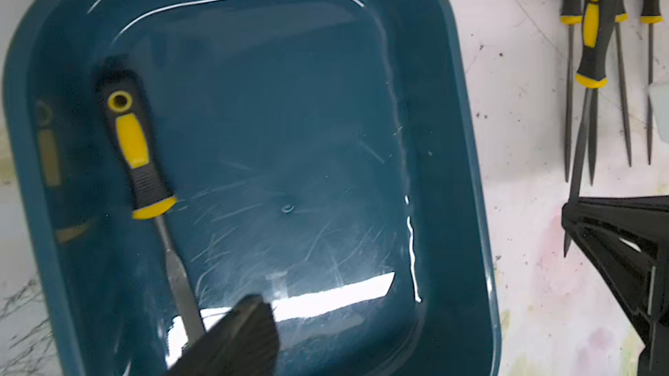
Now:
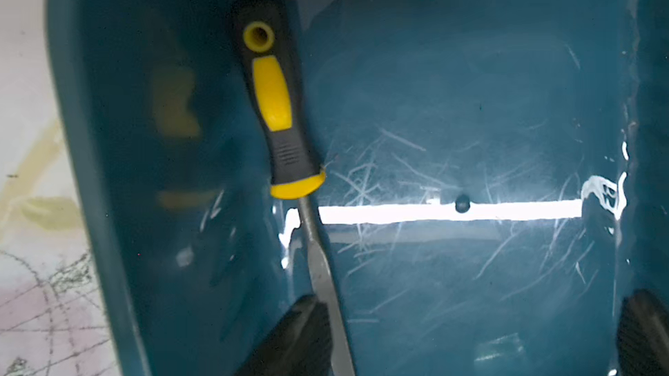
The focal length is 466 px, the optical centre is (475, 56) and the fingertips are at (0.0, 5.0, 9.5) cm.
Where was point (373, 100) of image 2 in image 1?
[210, 139]
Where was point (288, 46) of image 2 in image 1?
[143, 106]
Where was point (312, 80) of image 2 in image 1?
[161, 129]
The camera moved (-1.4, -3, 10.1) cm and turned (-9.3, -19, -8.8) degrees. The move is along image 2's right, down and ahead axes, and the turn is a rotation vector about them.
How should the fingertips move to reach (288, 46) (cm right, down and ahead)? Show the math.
In image 1: (143, 106)
Lens distortion: small, but non-square pixels can throw off triangulation
Depth by eye ≈ 14.0 cm
Right of the camera = (x - centre x) × depth / focal length = (288 - 475) × 14.0 / 466 = -5.6 cm
Down from the camera = (y - centre y) × depth / focal length = (46 - 56) × 14.0 / 466 = -0.3 cm
From the fingertips = (right, down, depth) - fingertips = (-5.6, -0.3, 14.0) - (0.0, 5.0, 9.5) = (-5.6, -5.3, 4.5) cm
Between the fingers? no
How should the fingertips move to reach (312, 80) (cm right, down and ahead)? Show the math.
In image 1: (161, 129)
Lens distortion: small
Without the rotation = (161, 129) rotated by (9.3, 19, 8.8) degrees = (350, 17)
Shift in y = 17 - 80 = -63 px
Pixels from centre = 17 - 56 = -39 px
Depth = (focal length × move down - pixels from centre × move ahead) / shift = (466 × (-3) - (-39) × 10.1) / (-63) = (-1398 - (-393.9)) / (-63) = -1004.1 / (-63) = 15.9 cm
Right of the camera = (x - centre x) × depth / focal length = (312 - 475) × 15.9 / 466 = -5.6 cm
Down from the camera = (y - centre y) × depth / focal length = (80 - 56) × 15.9 / 466 = 0.8 cm
From the fingertips = (right, down, depth) - fingertips = (-5.6, 0.8, 15.9) - (0.0, 5.0, 9.5) = (-5.6, -4.2, 6.4) cm
Between the fingers? no
